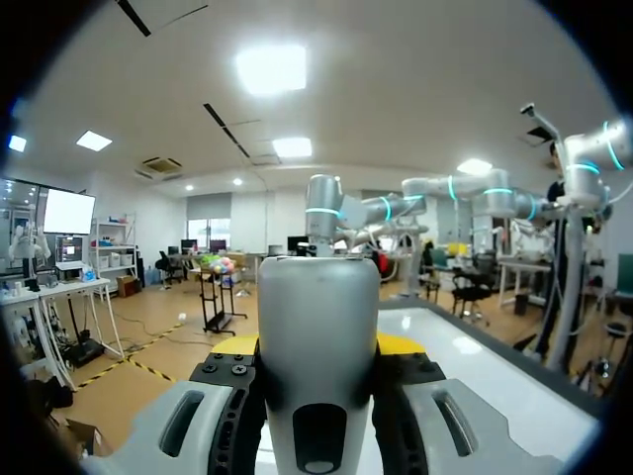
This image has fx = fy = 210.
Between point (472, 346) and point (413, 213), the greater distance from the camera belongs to point (413, 213).
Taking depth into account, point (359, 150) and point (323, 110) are 1.4 m apart.
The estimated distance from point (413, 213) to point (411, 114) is 2.1 m.
